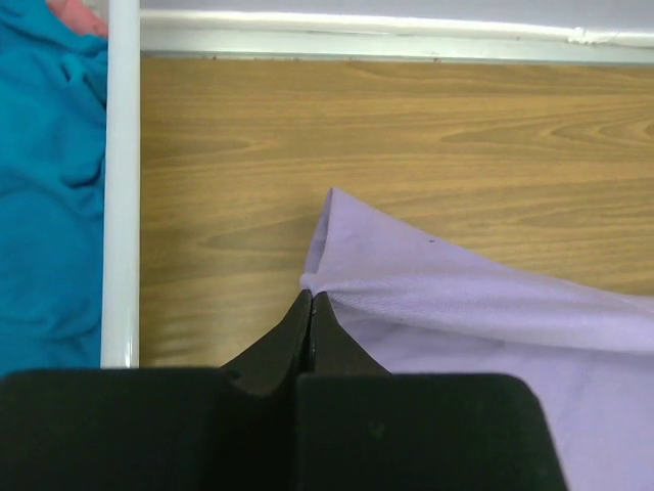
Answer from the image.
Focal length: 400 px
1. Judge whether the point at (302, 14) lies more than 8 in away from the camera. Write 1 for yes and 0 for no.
1
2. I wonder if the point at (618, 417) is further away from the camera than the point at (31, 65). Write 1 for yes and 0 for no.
1
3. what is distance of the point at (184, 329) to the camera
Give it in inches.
Looks like 10.0 in.
